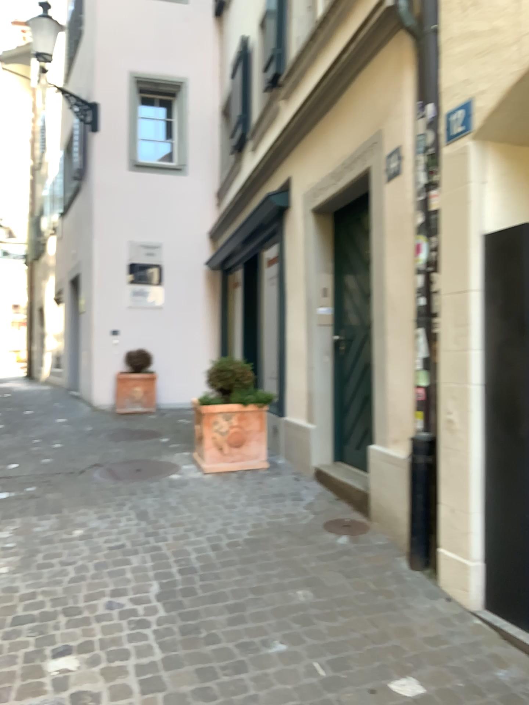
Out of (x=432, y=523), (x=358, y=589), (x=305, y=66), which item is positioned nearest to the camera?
(x=358, y=589)

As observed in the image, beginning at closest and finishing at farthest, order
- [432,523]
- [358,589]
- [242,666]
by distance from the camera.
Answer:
1. [242,666]
2. [358,589]
3. [432,523]

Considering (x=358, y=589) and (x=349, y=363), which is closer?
(x=358, y=589)

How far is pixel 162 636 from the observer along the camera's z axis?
2430 mm

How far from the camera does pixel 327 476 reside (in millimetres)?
4523

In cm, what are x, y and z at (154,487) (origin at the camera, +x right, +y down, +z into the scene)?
(-83, 102, 443)

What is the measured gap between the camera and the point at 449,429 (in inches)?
112

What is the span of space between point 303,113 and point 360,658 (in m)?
3.77

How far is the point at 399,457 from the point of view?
3309 millimetres

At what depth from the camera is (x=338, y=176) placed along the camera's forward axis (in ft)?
13.8

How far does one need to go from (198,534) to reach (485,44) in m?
2.93

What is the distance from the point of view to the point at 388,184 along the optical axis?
3.43 m

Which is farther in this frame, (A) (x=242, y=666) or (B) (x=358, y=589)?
(B) (x=358, y=589)

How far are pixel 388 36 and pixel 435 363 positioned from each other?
192cm

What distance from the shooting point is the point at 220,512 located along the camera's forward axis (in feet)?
12.7

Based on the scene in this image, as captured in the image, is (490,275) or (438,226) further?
(438,226)

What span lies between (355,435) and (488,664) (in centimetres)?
238

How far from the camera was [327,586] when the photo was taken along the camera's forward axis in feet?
9.41

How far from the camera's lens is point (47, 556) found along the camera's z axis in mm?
3170

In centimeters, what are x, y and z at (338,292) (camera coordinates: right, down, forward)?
(58, -47, 473)

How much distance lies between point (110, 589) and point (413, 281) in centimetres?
219

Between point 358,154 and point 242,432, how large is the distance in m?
2.36

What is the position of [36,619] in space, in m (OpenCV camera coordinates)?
(-0.99, 1.16, 2.55)
